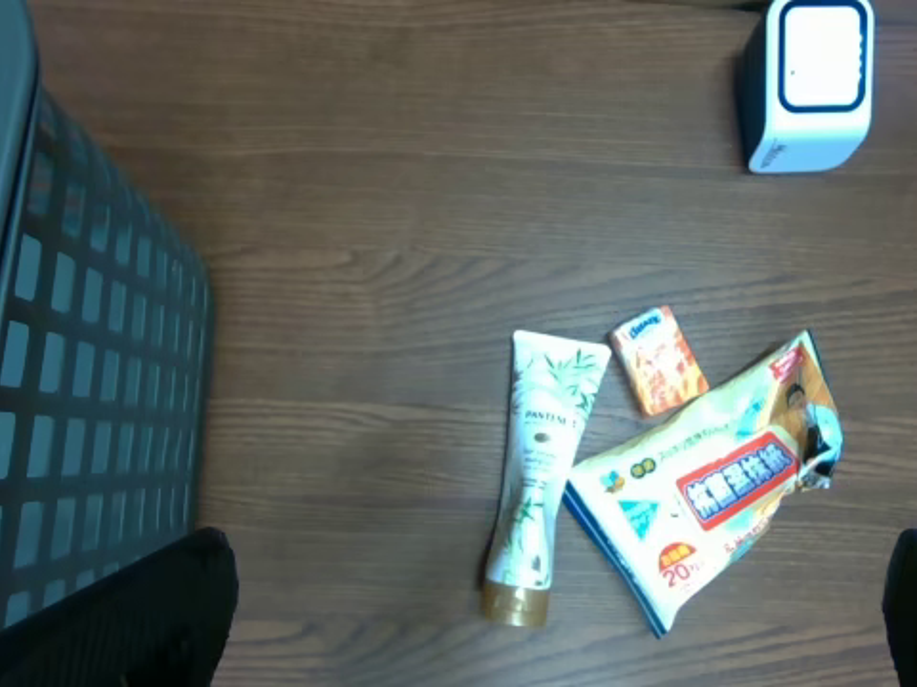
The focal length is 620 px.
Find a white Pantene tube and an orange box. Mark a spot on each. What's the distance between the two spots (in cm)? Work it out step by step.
White Pantene tube: pixel (556, 363), depth ≈ 48.1 cm
Orange box: pixel (650, 344), depth ≈ 48.3 cm
Difference across the image ≈ 7.4 cm
Depth difference = 48.3 − 48.1 = 0.2 cm
Distance = √(difference across the image² + depth difference²) = √(7.4² + 0.2²) = 7.4 cm
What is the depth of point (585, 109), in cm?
54.4
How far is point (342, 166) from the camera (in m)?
0.517
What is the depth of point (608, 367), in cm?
50.6
